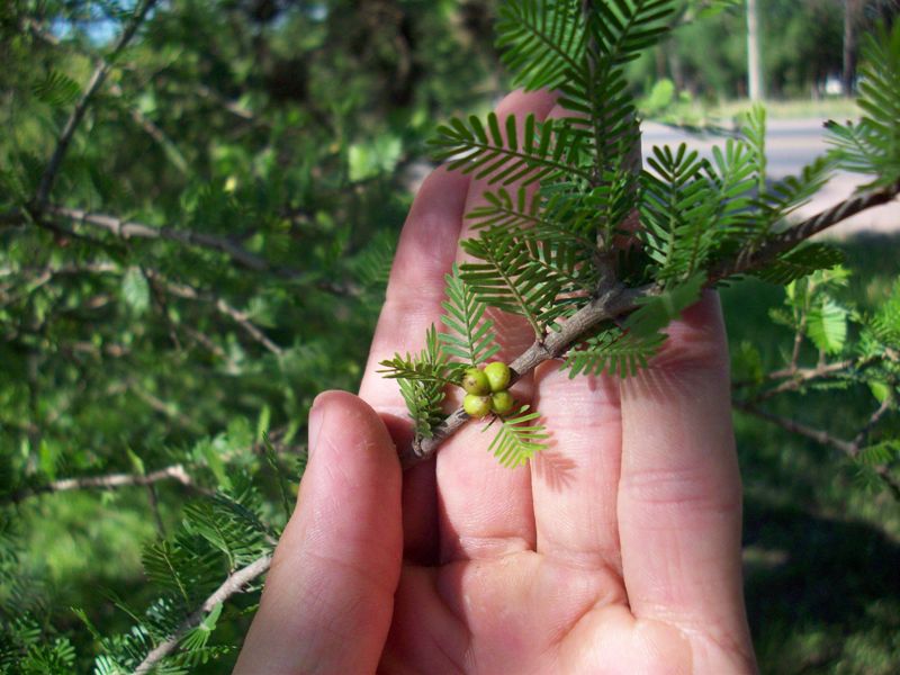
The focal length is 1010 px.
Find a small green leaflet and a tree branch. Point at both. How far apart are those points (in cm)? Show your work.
Small green leaflet: at (423, 381), depth ≈ 21.4 cm
Tree branch: at (537, 357), depth ≈ 20.1 cm
Offset across the image ≈ 2.4 cm
Depth offset = 21.4 - 20.1 = 1.3 cm
Total distance = √(offset across the image² + depth offset²) = √(2.4² + 1.3²) = 2.7 cm
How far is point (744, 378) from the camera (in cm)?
28.7
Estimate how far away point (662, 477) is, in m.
0.215
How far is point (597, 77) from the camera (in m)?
0.158
